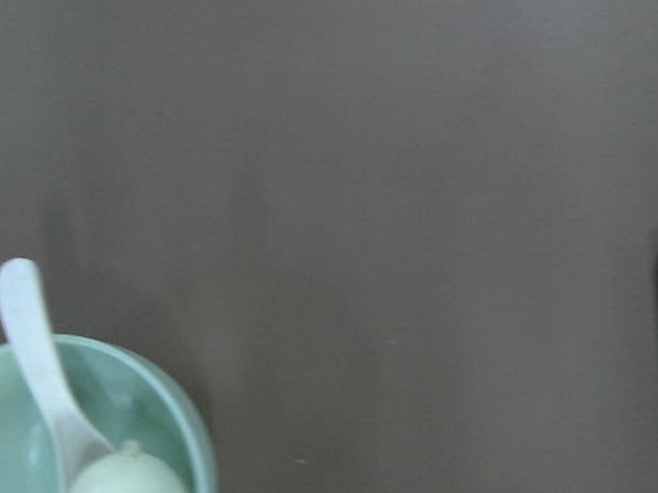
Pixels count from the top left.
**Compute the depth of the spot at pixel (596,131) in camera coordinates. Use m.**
0.282

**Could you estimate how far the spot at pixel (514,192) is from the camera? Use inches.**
11.3

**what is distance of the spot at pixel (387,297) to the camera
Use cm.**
29.3

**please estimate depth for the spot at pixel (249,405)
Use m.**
0.301

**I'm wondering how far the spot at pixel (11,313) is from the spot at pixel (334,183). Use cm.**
14.8

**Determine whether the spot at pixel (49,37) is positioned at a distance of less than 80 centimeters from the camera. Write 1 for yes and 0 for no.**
1

